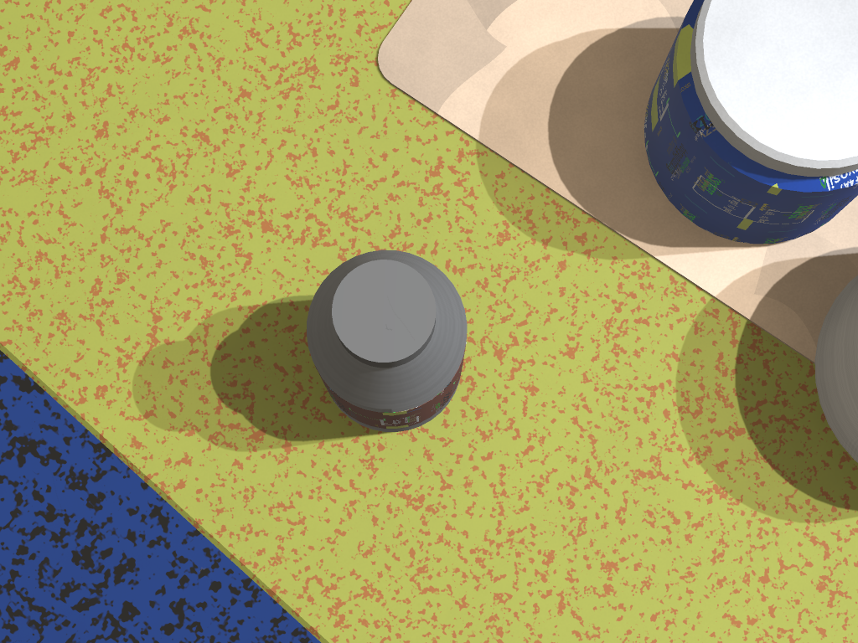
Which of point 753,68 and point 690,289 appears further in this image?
point 690,289

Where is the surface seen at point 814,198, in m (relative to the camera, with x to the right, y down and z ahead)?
(0.120, -0.038, 0.573)

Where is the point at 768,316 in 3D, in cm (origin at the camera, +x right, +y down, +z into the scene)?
(12.0, -0.2, 65.0)

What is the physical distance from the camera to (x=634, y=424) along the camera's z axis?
646 millimetres

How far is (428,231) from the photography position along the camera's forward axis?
656mm

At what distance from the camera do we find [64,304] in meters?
0.652

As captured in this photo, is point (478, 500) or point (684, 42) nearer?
point (684, 42)

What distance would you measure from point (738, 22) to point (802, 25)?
19mm

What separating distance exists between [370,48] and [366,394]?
0.536ft

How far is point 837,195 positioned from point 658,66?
0.113 metres

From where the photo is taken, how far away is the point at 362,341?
20.75 inches

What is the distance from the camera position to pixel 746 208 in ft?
1.965

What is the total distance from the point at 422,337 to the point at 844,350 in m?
0.157

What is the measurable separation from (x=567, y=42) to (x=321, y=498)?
186 millimetres

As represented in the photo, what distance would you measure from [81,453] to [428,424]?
65.0 centimetres

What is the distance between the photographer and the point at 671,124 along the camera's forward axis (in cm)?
59.3

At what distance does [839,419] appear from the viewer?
628 millimetres

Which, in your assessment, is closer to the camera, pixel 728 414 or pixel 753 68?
pixel 753 68

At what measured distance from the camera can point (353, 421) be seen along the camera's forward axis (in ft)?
2.121

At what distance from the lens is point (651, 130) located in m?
0.634

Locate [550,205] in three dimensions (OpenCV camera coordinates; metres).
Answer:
(0.043, -0.041, 0.658)
